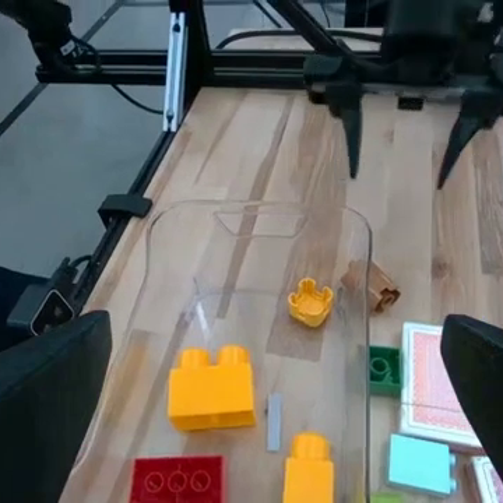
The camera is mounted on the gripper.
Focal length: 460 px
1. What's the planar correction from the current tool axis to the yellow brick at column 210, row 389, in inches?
1.2 inches left; 6.2 inches down
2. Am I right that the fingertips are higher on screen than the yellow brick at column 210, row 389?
yes
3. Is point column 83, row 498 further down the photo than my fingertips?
yes
